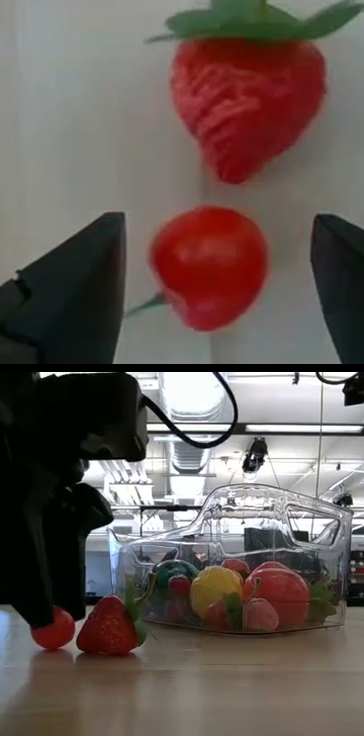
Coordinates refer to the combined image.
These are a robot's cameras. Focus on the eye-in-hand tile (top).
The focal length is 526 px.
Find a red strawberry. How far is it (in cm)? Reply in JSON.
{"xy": [248, 91], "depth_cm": 10.0}
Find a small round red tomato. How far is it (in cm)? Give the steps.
Pixel: (209, 267)
Endpoints: (185, 324), (229, 207)
Apparent size = √((229 − 185)² + (324 − 207)²) = 125 px
Physical size ≈ 2.7 cm
Distance from the camera = focal length × physical size ÷ apparent size = 526 × 2.7 ÷ 125 = 11.4 cm
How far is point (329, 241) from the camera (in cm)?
9.5
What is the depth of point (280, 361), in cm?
12.4
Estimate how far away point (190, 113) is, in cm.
10.5
